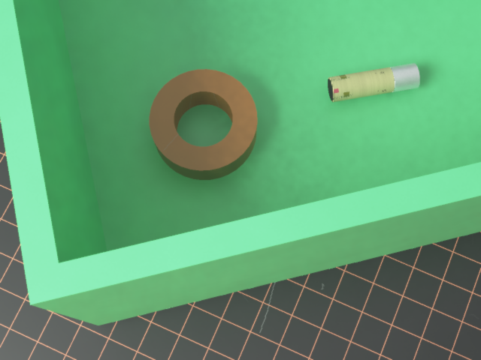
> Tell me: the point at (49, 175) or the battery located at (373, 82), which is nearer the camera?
point at (49, 175)
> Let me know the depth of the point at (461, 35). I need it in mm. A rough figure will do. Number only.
403
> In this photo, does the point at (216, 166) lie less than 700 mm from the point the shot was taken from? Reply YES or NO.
YES
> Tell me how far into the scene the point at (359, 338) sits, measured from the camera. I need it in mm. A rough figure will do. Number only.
361
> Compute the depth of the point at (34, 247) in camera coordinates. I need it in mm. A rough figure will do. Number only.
252
